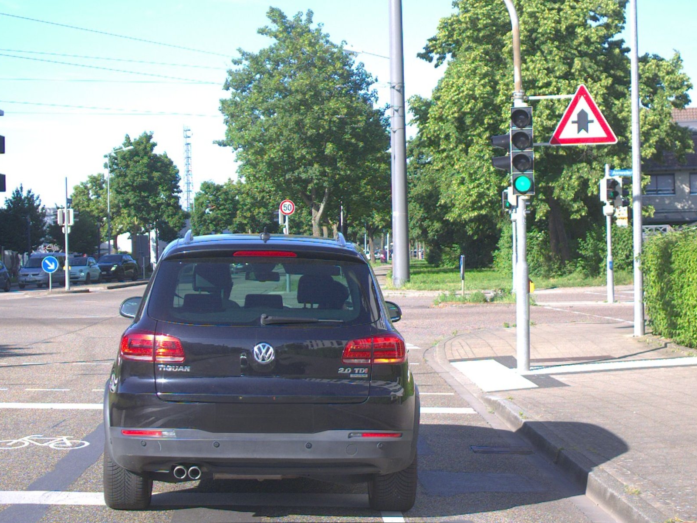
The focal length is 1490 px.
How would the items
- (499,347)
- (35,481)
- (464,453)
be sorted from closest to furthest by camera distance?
(35,481) < (464,453) < (499,347)

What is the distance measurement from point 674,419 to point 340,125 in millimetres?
53251

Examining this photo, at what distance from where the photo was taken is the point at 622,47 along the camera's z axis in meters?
52.3

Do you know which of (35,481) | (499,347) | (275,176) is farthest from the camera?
(275,176)

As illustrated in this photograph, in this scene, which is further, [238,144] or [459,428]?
[238,144]

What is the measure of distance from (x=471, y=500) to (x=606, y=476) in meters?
0.99

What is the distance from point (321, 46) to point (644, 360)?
153 ft

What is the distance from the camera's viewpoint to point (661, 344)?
2137cm

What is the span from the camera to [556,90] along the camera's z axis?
1880 inches

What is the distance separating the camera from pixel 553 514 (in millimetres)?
9135

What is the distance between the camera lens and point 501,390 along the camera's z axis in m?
16.8

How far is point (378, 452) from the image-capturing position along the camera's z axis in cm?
803

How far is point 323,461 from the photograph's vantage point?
313 inches

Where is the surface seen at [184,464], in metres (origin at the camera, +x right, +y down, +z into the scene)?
(-0.87, 1.07, 7.91)

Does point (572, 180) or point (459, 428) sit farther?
point (572, 180)

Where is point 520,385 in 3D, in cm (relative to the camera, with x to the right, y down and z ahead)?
(197, 142, 1712)

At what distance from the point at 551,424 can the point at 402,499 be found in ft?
14.3

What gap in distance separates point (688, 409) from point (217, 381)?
662 cm

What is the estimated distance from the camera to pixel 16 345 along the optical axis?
23627 millimetres

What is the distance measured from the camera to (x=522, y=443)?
1252cm

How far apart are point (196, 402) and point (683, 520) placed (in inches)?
107

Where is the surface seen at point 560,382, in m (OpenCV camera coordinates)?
(2.43, 1.37, 17.12)
